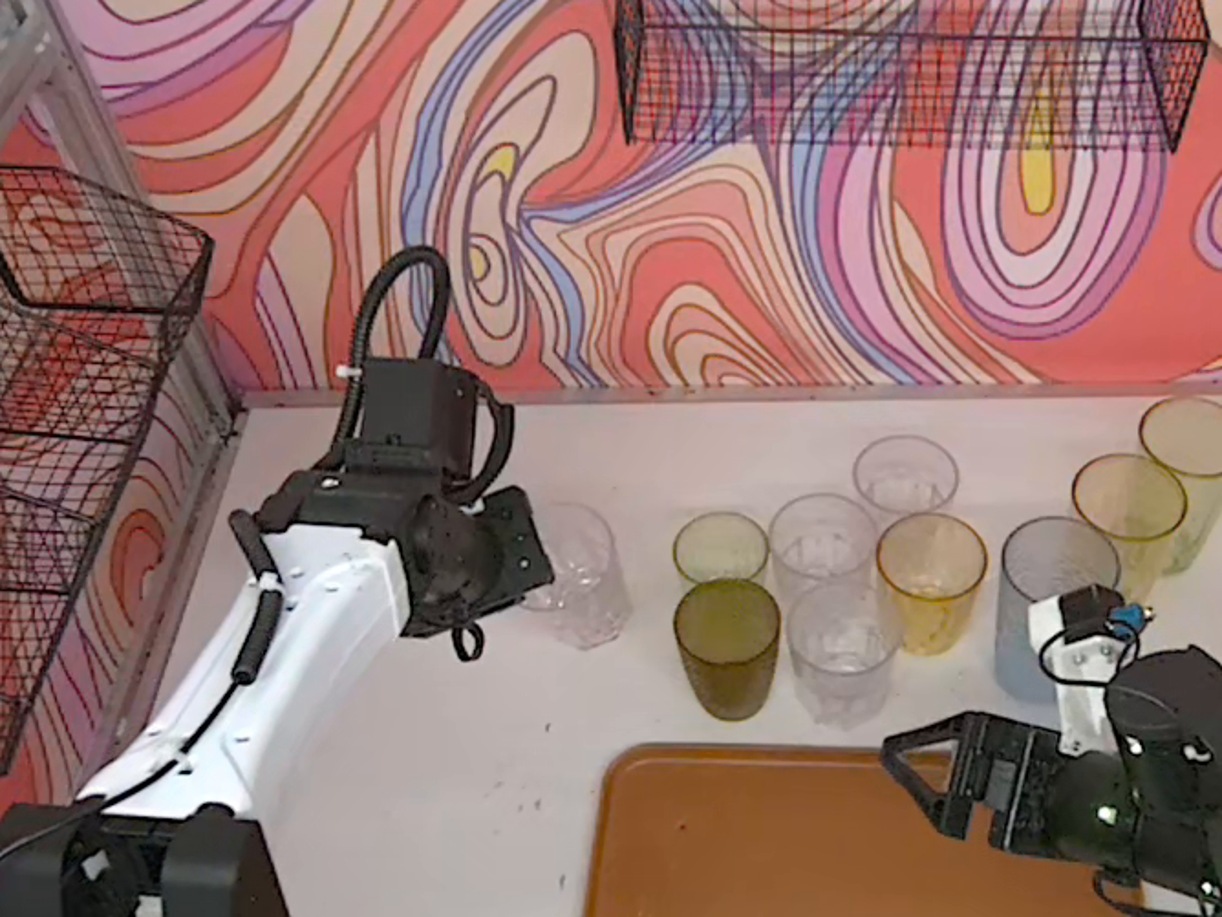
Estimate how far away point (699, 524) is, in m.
1.035
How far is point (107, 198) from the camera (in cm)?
84.0
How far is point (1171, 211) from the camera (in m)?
1.134
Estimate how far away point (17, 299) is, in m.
0.904
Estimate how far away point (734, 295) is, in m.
1.193
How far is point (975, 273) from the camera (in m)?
1.179
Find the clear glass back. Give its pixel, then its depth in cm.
(899, 474), 112.5 cm
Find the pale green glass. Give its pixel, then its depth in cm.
(708, 548), 103.8 cm
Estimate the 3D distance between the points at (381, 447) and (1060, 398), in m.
0.721
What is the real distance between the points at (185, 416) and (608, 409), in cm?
38.2
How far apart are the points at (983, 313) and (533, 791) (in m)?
0.580
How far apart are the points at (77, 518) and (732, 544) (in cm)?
46.1
